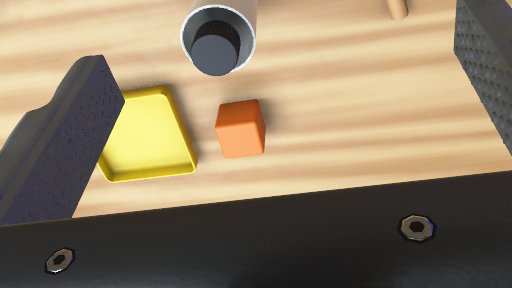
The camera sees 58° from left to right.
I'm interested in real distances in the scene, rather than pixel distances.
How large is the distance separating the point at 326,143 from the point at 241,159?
116 millimetres

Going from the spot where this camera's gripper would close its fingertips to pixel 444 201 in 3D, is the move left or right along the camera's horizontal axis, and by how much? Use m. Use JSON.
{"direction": "right", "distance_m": 0.019}

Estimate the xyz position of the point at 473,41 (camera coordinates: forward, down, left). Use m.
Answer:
(0.123, -0.027, -0.058)

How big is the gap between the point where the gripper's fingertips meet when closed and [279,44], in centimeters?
37.0

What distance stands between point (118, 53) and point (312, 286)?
0.52 m

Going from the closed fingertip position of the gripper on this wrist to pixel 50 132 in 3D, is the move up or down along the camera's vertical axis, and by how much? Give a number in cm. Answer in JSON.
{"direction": "down", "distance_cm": 2.7}

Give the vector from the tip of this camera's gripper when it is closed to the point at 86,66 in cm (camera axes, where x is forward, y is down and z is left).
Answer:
(-0.2, 0.5, 6.0)

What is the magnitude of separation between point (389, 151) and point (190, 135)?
0.852 feet

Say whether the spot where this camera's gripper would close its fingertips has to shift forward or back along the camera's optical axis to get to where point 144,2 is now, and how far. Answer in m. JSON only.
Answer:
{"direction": "forward", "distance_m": 0.338}

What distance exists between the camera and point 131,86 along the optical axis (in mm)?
558

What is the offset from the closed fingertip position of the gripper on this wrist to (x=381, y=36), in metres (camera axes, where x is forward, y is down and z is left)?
(0.347, -0.086, -0.129)

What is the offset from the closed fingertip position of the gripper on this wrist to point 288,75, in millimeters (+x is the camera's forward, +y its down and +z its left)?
(386, -50, -32)

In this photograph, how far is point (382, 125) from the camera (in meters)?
0.57

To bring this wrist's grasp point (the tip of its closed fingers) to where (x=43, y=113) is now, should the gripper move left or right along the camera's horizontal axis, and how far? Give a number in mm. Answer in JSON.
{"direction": "left", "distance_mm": 65}

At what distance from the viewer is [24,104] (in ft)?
1.92

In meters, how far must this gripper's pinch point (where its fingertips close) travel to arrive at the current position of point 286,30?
0.36

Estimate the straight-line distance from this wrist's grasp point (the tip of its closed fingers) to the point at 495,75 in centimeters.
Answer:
6.6

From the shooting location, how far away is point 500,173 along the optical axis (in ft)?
0.21

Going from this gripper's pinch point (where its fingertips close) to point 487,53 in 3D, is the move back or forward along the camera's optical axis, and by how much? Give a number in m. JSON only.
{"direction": "back", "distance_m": 0.037}

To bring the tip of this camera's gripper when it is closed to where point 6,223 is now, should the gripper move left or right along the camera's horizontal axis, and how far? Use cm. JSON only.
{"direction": "left", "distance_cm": 6.0}
